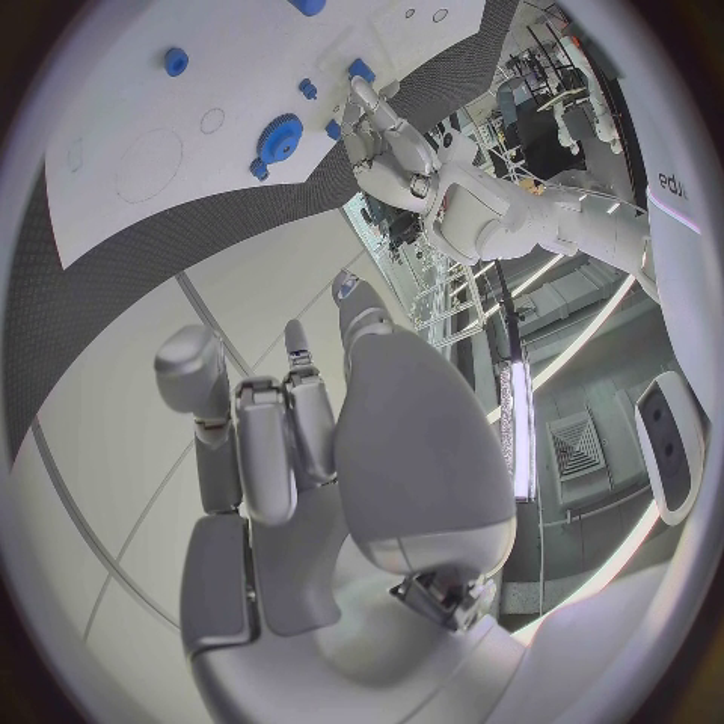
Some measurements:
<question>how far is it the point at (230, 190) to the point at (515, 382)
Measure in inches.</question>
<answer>32.2 inches</answer>
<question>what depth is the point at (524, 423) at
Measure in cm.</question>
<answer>49.5 centimeters</answer>
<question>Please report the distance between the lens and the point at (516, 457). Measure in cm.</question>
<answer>47.6 centimeters</answer>
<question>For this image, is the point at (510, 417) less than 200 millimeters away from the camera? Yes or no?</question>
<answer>no</answer>
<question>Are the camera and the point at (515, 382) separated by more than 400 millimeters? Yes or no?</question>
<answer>yes</answer>
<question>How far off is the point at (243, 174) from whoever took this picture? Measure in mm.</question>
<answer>203 millimeters</answer>
